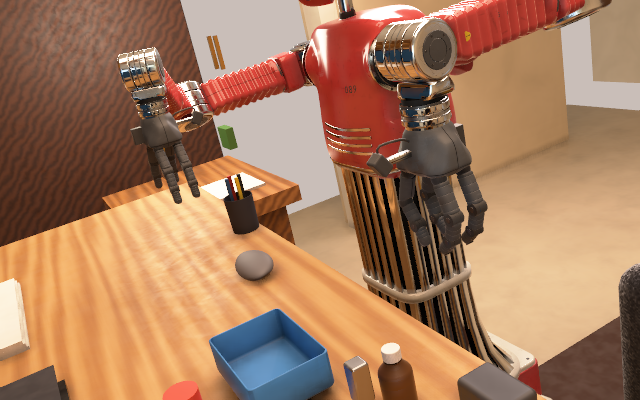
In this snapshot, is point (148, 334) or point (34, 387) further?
point (148, 334)

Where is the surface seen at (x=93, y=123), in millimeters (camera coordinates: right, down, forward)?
(-1048, -354, 2804)

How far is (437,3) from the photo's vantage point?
3357mm

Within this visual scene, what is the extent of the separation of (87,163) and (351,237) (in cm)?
140.4

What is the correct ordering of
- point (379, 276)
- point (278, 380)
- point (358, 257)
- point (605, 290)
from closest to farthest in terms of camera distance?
point (278, 380), point (379, 276), point (605, 290), point (358, 257)

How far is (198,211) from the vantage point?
183.0 centimetres

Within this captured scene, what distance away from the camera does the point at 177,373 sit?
103.4 centimetres

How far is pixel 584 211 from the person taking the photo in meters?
3.023

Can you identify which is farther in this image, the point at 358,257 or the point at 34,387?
the point at 358,257

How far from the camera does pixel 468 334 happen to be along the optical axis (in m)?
1.557

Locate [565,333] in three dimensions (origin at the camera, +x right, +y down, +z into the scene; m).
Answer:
(0.872, 0.474, 2.154)

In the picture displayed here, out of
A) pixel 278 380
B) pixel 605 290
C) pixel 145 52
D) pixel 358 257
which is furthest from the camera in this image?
pixel 358 257

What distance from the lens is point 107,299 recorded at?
1.376 meters

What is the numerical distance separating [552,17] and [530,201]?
2642 millimetres

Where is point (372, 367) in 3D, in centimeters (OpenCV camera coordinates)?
(8.1, 25.8, 93.5)

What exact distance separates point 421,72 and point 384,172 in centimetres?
12.0

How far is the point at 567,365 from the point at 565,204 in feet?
4.457

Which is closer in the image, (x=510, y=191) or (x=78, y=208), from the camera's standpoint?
(x=78, y=208)

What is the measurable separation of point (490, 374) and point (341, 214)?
2888 millimetres

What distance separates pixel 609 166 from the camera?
349.4 cm

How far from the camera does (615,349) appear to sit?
200.1cm

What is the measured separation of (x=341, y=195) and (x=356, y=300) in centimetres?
234.8

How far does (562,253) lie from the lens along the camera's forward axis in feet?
8.799
